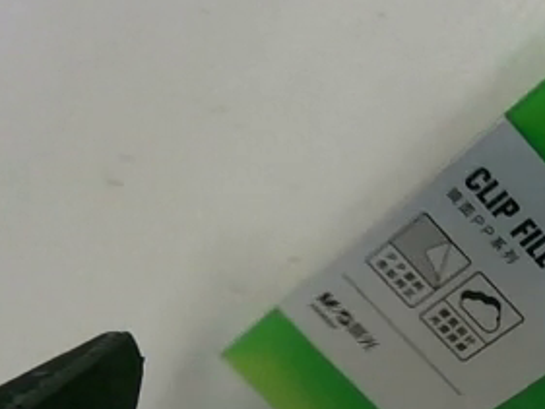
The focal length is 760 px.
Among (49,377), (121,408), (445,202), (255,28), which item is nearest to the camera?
(49,377)

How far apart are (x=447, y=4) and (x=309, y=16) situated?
34 millimetres

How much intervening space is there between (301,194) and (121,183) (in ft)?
0.17

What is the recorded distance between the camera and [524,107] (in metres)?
0.17

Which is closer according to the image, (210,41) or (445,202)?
(445,202)

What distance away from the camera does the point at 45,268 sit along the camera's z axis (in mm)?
231

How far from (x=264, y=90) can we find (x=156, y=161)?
0.122ft

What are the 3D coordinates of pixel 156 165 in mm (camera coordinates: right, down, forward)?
(-31, -10, 212)

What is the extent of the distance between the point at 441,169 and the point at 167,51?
7.8 cm

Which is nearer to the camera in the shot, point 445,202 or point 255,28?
point 445,202

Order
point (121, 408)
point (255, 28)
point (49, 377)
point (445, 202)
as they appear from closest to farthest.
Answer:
point (49, 377) → point (121, 408) → point (445, 202) → point (255, 28)

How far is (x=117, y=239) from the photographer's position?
22.1 centimetres

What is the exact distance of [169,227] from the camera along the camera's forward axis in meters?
0.21

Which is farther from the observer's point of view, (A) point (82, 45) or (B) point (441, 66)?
(A) point (82, 45)

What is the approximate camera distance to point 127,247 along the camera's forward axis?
0.22 metres

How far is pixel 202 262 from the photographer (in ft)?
0.69

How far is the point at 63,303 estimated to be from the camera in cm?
23.1

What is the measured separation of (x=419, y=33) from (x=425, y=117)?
0.064ft

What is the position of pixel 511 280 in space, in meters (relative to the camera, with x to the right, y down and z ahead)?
(0.054, 0.017, 0.167)

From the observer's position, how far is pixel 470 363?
175mm

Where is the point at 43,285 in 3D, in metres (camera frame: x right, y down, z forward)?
(-0.067, 0.024, 0.233)

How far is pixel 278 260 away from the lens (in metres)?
0.20
